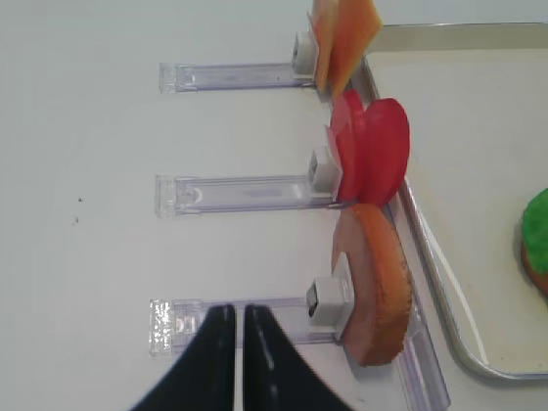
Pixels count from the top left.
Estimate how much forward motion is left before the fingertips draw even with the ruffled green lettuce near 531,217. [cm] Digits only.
19.2
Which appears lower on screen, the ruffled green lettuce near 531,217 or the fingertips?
the fingertips
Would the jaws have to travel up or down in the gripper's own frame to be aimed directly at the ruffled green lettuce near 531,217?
down
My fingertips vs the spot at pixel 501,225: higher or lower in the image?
lower
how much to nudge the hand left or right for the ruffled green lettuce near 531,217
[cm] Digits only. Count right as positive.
+19.6
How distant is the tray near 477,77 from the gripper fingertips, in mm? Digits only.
430
